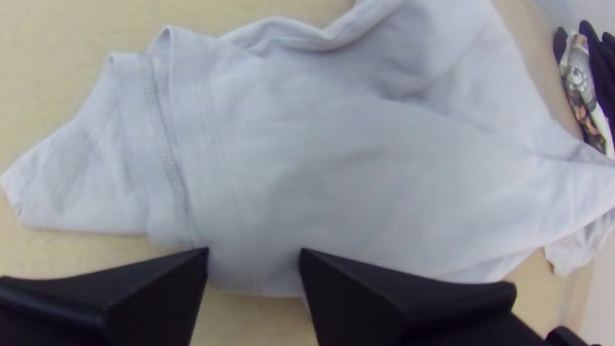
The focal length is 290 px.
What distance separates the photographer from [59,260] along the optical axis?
4.05 inches

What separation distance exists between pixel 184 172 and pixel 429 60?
152 millimetres

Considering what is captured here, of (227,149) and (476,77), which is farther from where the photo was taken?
(476,77)

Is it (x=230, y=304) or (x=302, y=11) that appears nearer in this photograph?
(x=230, y=304)

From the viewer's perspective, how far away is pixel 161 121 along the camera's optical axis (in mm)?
121

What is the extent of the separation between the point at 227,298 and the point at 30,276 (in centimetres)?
11.9

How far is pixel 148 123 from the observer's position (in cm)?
11.9

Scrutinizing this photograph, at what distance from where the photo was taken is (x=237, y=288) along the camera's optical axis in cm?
12.9

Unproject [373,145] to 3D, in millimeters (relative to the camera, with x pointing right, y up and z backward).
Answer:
(34, 14, -143)

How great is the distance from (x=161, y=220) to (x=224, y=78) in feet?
0.246

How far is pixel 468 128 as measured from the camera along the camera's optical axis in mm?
163

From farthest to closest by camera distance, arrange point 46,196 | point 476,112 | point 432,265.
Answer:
point 476,112, point 432,265, point 46,196

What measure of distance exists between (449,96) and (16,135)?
0.268 meters

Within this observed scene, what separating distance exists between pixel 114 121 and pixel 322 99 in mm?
106

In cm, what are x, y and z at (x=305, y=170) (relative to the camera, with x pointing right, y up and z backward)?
(-0.1, 0.1, -13.3)

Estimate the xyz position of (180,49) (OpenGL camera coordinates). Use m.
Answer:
(-0.061, 0.063, -0.123)

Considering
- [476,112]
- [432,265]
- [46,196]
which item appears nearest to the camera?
[46,196]

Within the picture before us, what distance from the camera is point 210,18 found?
145 mm

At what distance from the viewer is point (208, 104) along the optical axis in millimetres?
126

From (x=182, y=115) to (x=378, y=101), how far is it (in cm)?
10.1

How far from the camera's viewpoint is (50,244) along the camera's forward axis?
10.2cm

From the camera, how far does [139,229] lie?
0.382 feet
